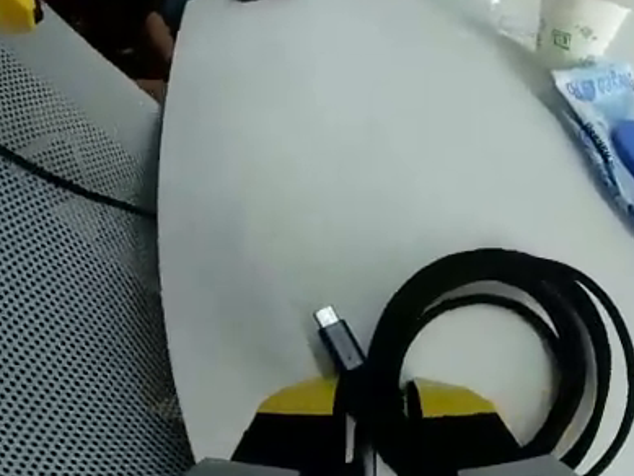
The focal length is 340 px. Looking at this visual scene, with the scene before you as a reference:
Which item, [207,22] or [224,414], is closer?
[224,414]

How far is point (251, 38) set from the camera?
27.6 cm

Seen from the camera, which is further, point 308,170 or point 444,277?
point 308,170

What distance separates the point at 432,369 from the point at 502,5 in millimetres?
303

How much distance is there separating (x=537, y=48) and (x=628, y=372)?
249mm

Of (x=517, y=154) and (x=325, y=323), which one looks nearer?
(x=325, y=323)

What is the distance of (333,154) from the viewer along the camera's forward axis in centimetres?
18.5

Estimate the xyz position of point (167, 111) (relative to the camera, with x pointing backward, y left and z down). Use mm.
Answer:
(-233, 118, -94)

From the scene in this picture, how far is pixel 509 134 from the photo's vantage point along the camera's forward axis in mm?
177

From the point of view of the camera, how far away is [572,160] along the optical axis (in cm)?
16.1

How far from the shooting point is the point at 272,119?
207 millimetres

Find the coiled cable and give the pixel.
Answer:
[510,364]

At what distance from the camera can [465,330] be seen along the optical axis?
0.13 metres

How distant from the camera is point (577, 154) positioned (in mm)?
163

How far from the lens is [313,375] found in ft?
0.42

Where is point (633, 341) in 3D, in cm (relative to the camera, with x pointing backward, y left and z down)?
(-10.4, -14.4, 5.1)

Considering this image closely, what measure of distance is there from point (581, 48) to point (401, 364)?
0.25 metres

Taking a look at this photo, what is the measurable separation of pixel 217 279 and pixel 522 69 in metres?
0.26
